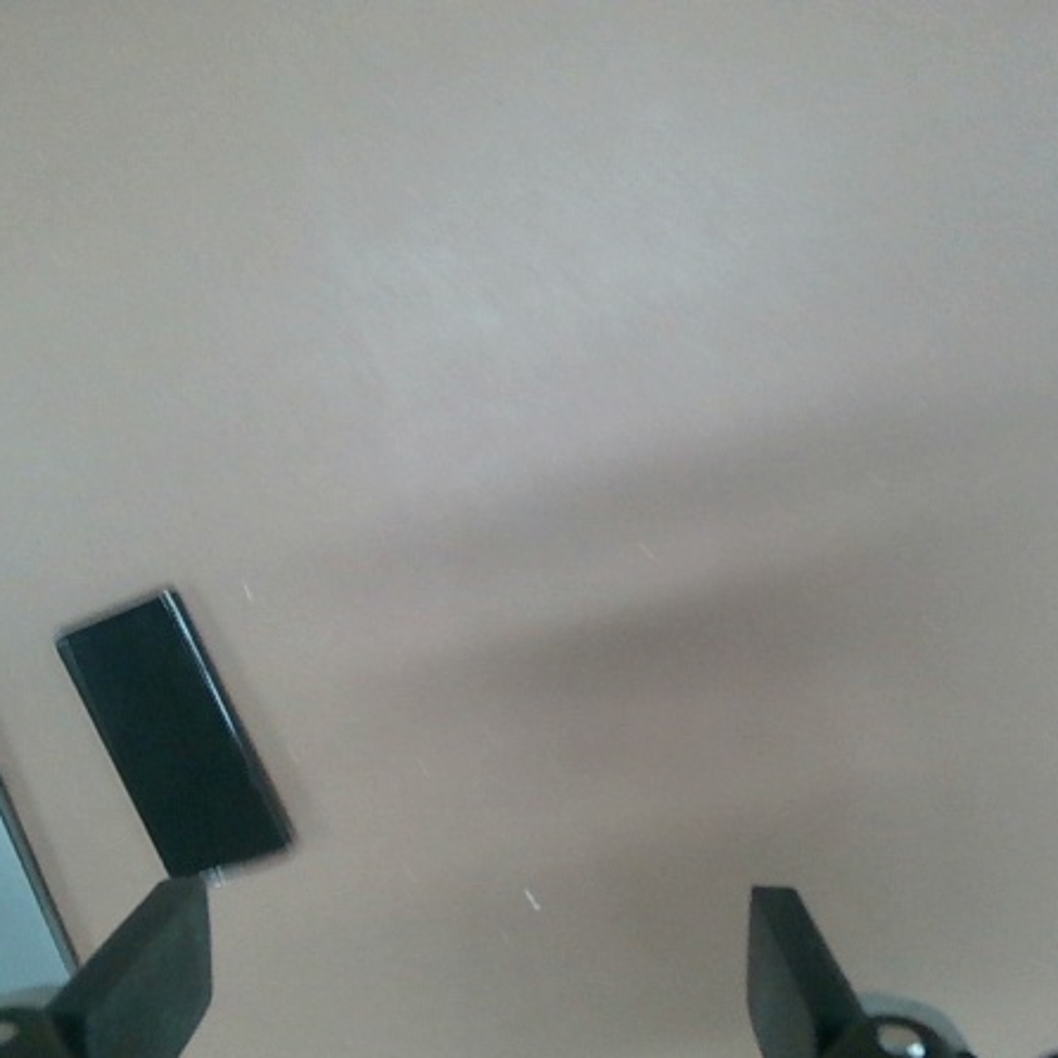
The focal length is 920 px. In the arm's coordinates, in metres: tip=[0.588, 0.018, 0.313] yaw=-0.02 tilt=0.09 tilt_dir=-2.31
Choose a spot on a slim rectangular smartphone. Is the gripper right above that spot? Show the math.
Slim rectangular smartphone: at (141, 665)
Spot straight below the gripper: (559, 577)
Offset right in the image ≈ -0.223 m
Offset up in the image ≈ -0.047 m
Image right, in the arm's axes = (cos(yaw), sin(yaw)) = (cos(-0.02), sin(-0.02)) = (1.000, -0.020)
Image up, in the arm's axes = (-sin(yaw), cos(yaw)) = (0.020, 1.000)
Move = offset right × image right + offset up × image up = -0.223 × (1.000, -0.020) + (-0.047) × (0.020, 1.000) = (-0.224, -0.043) m
Target = tip + move = (0.588, 0.018) + (-0.224, -0.043) = (0.364, -0.025) m
Length of the move = √((-0.224)² + (-0.043)²) = 0.228 m
Lined up (within 0.02 m)? 0.228 ≥ 0.02, so no
